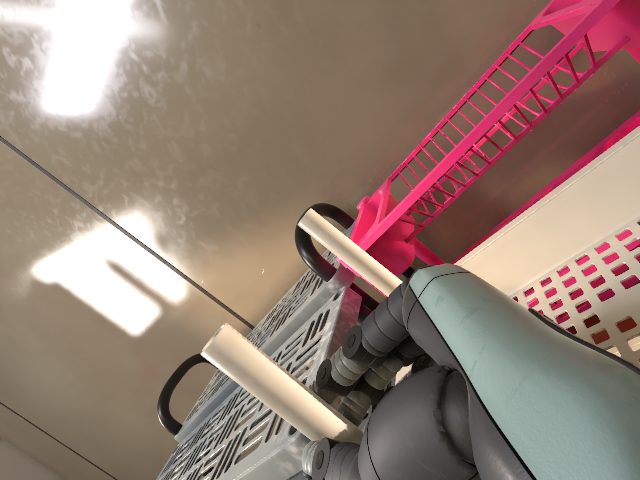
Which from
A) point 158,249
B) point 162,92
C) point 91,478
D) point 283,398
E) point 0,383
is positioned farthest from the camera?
point 91,478

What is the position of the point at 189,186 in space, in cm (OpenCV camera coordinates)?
(-26.9, -11.0, 71.5)

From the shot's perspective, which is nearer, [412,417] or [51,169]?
[412,417]

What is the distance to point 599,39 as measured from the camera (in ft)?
1.143

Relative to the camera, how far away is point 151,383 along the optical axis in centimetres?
107.0

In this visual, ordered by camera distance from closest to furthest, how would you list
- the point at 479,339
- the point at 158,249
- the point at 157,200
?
the point at 479,339
the point at 157,200
the point at 158,249

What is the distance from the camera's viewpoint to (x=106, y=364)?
1084mm

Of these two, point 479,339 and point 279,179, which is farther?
point 279,179

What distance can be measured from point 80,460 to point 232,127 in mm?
1633

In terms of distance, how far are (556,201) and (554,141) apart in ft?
1.228

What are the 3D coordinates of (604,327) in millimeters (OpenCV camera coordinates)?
(147, 45, 179)

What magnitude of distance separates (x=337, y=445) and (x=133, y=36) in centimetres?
72.1

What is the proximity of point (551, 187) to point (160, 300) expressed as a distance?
0.871 m

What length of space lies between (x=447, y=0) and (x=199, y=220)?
588 mm

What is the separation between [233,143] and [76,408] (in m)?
1.236

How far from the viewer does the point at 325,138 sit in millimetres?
602

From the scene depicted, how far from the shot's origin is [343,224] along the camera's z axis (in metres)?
0.627

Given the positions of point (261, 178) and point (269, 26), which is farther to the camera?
point (261, 178)

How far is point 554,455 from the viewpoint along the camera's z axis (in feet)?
0.200

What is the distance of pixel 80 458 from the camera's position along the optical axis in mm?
1446

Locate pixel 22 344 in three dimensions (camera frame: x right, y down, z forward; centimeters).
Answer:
(-99.0, 34.8, 115.4)

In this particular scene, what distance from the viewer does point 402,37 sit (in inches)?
20.04

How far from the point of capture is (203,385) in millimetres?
1009
